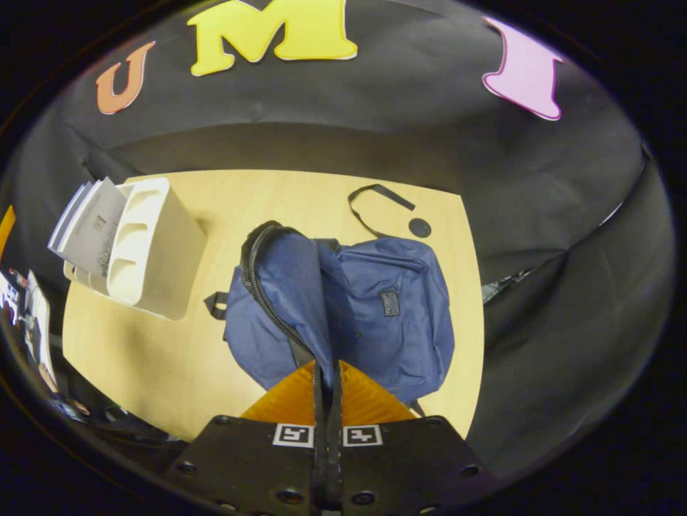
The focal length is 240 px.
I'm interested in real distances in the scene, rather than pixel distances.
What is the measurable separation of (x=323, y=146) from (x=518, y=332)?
0.988 m

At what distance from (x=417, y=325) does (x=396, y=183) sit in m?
0.414

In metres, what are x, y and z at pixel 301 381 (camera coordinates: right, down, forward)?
(-0.022, 0.077, 0.108)

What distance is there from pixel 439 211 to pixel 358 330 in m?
0.392

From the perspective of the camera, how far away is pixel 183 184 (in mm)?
545

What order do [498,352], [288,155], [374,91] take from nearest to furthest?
[374,91] < [288,155] < [498,352]

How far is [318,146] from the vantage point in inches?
18.51

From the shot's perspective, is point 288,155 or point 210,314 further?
point 288,155

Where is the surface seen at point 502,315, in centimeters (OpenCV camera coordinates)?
(71.0, 28.1, 81.2)

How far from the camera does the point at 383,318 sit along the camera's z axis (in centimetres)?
37.2

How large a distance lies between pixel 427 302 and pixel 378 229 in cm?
20.9

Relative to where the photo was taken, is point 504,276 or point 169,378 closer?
point 169,378

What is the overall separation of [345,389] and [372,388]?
0.047 ft

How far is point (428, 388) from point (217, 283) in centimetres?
46.2

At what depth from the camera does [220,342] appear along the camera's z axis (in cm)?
36.4

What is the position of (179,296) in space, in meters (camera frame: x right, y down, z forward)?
(-0.320, 0.084, 0.363)

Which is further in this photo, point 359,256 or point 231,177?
point 231,177

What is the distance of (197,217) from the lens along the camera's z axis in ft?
1.607

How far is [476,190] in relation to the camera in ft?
1.666

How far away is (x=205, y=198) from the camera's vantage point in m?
0.519

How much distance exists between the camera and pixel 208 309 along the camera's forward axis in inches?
14.87

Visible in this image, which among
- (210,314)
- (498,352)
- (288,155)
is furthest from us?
(498,352)

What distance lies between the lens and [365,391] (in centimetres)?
9.8
